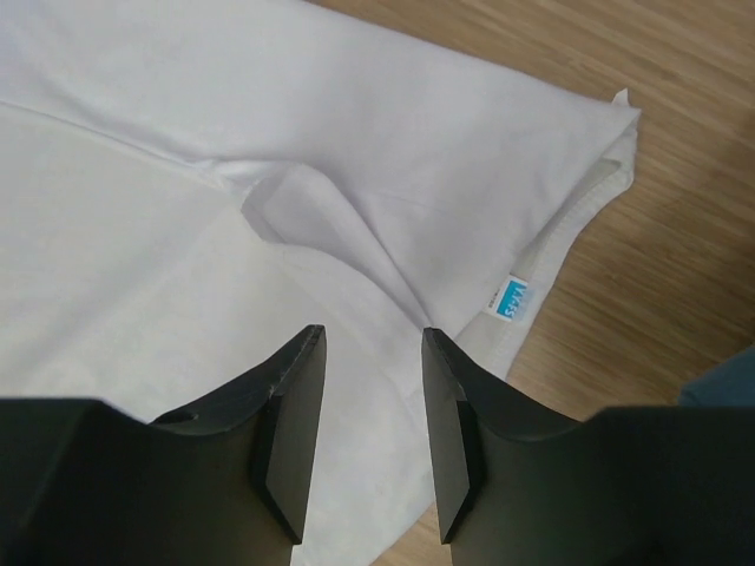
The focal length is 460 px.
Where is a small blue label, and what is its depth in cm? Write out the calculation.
Position in the image: (512, 300)
Edges: (504, 317), (521, 280)
Apparent size = sqrt((521 - 504)^2 + (317 - 280)^2) = 41 px
Actual size: about 2.4 cm
Depth = focal length * actual size / apparent size = 460 * 2.4 / 41 = 26.9 cm
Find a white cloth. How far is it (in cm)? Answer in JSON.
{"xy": [409, 171], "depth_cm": 26.6}
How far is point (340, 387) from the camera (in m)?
0.280
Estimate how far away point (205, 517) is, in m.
0.057
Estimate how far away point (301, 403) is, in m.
0.104
